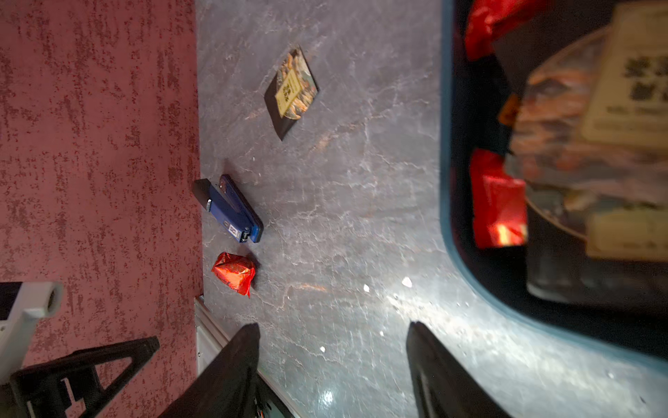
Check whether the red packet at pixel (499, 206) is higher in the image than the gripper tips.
yes
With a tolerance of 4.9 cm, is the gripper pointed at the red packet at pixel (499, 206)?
no
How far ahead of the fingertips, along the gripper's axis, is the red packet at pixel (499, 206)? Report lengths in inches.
about 2.1 in
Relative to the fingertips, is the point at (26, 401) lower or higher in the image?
lower
